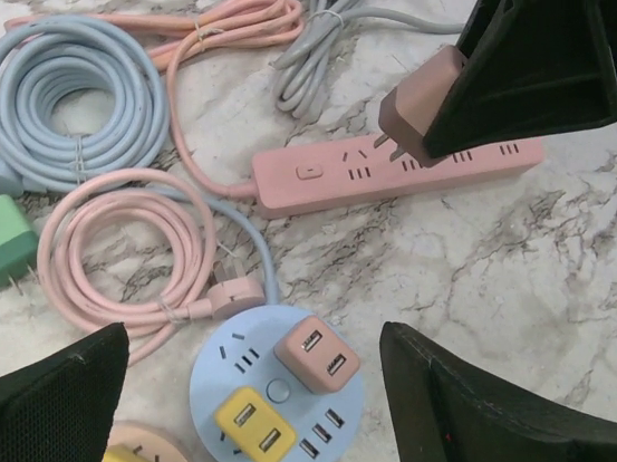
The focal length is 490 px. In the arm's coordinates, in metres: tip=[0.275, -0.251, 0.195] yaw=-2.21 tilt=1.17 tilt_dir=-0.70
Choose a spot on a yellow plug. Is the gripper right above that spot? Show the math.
Yellow plug: pixel (248, 420)
Spot straight below the gripper: (223, 375)
Gap right in the image ≈ 0.011 m
Gap up in the image ≈ -0.027 m
Image right, in the arm's axes = (cos(yaw), sin(yaw)) = (cos(-2.21), sin(-2.21)) = (-0.597, -0.803)
Image up, in the arm's axes = (-sin(yaw), cos(yaw)) = (0.803, -0.597)
Move = gap right * image right + gap up * image up = 0.011 * (-0.597, -0.803) + (-0.027) * (0.803, -0.597) = (-0.028, 0.007) m
Goal = tip + move = (0.275, -0.251) + (-0.028, 0.007) = (0.247, -0.244) m
Length of the move = sqrt((-0.028)^2 + 0.007^2) = 0.029 m
Lined up (within 0.02 m)? 0.029 >= 0.02, so no
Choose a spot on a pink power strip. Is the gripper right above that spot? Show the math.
Pink power strip: pixel (334, 174)
Spot straight below the gripper: (223, 375)
Gap right in the image ≈ 0.073 m
Gap up in the image ≈ 0.139 m
Image right, in the arm's axes = (cos(yaw), sin(yaw)) = (cos(-2.21), sin(-2.21)) = (-0.597, -0.803)
Image up, in the arm's axes = (-sin(yaw), cos(yaw)) = (0.803, -0.597)
Move = gap right * image right + gap up * image up = 0.073 * (-0.597, -0.803) + 0.139 * (0.803, -0.597) = (0.068, -0.142) m
Goal = tip + move = (0.275, -0.251) + (0.068, -0.142) = (0.343, -0.393) m
Length of the move = sqrt(0.068^2 + (-0.142)^2) = 0.157 m
Lined up (within 0.02 m)? 0.157 >= 0.02, so no
